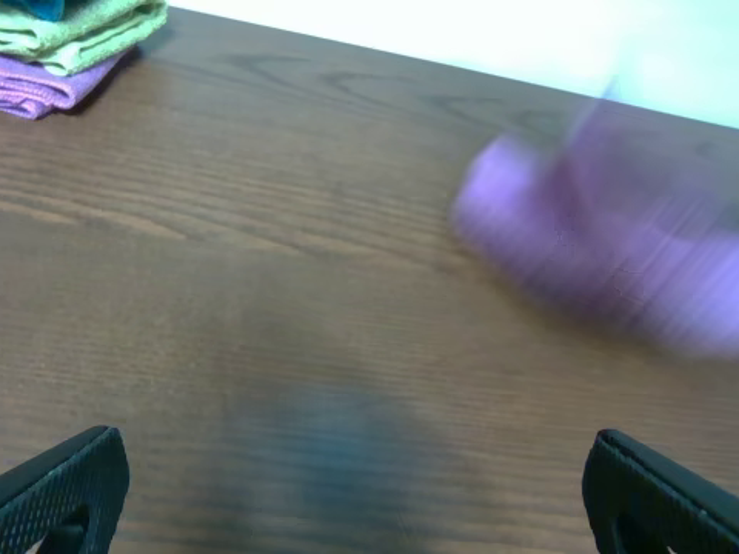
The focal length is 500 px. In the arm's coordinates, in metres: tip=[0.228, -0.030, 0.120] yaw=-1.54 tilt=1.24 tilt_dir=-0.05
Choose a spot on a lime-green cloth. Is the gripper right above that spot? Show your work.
Lime-green cloth: at (103, 25)
Spot straight below the gripper: below the image
Gap right in the image ~ -0.180 m
Gap up in the image ~ 0.366 m
Image right, in the arm's axes = (cos(yaw), sin(yaw)) = (cos(-1.54), sin(-1.54)) = (0.031, -1.000)
Image up, in the arm's axes = (-sin(yaw), cos(yaw)) = (1.000, 0.031)
Move = gap right * image right + gap up * image up = -0.180 * (0.031, -1.000) + 0.366 * (1.000, 0.031) = (0.360, 0.191) m
New position = tip + move = (0.228, -0.030) + (0.360, 0.191) = (0.588, 0.161) m
Length of the move = sqrt(0.360**2 + 0.191**2) = 0.408 m
Lined up (within 0.02 m)? 0.408 >= 0.02, so no
